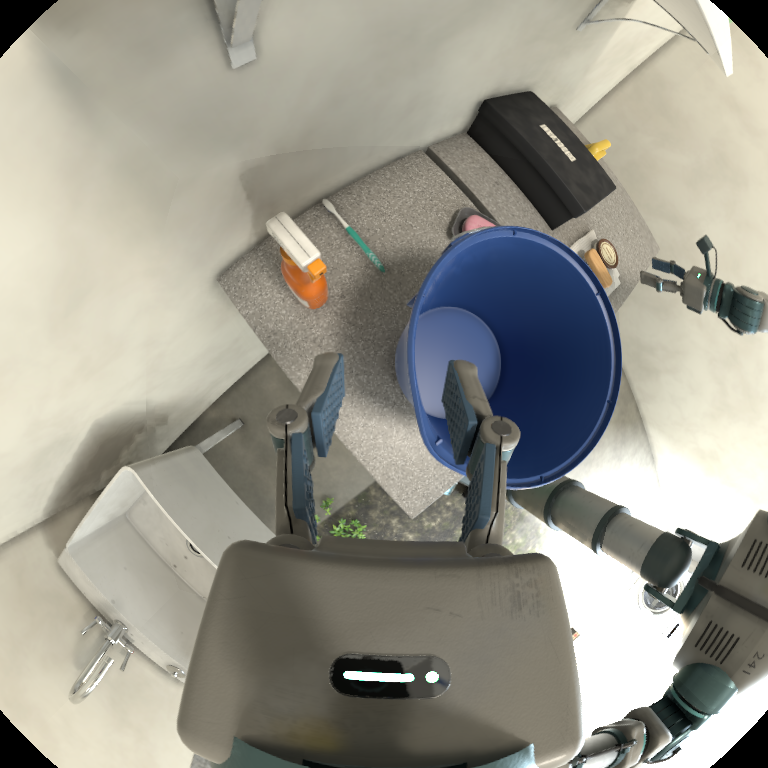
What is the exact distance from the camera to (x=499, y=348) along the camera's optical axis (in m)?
0.544

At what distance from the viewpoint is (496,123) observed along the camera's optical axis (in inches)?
17.34

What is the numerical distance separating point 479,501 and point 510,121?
704 millimetres

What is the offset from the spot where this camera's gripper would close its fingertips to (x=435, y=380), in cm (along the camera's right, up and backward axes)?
(8.6, 1.0, -39.3)

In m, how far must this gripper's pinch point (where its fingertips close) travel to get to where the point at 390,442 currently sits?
0.402

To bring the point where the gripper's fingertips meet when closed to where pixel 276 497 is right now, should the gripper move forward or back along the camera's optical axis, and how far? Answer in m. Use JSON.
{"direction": "back", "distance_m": 0.053}

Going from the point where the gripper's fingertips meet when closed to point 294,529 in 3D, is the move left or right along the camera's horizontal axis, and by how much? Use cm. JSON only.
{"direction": "left", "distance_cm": 2.9}

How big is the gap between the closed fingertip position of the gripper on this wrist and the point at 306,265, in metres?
0.206

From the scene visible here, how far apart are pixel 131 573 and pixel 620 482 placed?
276.7 centimetres

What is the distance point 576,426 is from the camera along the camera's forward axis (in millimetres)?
332

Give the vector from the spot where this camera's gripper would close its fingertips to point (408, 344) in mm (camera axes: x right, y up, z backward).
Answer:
(16, 38, -122)

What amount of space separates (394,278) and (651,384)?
1.973 meters

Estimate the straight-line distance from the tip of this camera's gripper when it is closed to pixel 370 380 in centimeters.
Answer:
38.2

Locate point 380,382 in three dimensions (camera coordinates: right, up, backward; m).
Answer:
(-0.006, 0.003, -0.519)

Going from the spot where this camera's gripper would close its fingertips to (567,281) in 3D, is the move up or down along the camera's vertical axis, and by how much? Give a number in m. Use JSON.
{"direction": "up", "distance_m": 0.134}

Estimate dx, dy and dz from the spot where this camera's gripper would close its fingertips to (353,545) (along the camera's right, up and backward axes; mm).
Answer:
(-11, -30, 79)

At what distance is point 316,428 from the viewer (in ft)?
0.357

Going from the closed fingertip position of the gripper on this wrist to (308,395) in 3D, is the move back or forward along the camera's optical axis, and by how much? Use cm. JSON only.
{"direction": "back", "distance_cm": 2.4}

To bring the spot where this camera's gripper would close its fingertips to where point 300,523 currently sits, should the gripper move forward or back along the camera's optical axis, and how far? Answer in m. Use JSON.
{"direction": "back", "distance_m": 0.060}

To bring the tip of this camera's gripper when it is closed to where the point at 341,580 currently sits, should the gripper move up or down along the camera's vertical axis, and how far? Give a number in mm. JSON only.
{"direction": "down", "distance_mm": 31}
